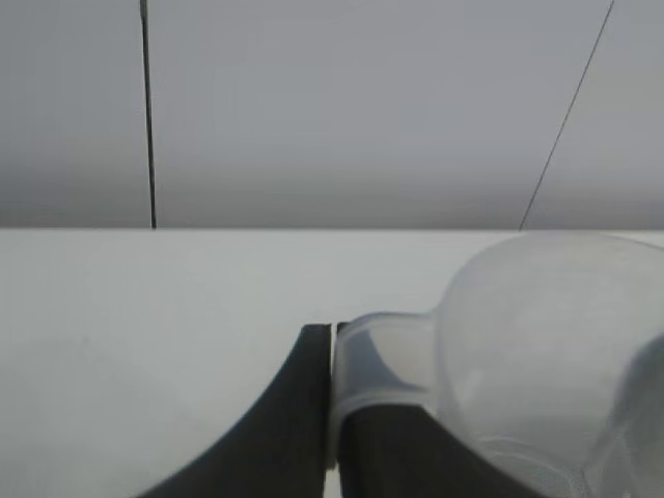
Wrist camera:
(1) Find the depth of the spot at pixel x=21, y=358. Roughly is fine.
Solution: It's roughly 29 centimetres from the lens.
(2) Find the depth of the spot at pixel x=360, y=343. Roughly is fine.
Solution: It's roughly 11 centimetres from the lens.
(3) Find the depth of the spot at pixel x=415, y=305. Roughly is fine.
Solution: It's roughly 37 centimetres from the lens.
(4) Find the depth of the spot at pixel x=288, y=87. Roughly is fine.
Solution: It's roughly 46 centimetres from the lens.
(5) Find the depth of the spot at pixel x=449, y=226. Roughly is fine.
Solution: It's roughly 58 centimetres from the lens.
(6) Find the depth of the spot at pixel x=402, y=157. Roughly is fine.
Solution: It's roughly 52 centimetres from the lens.
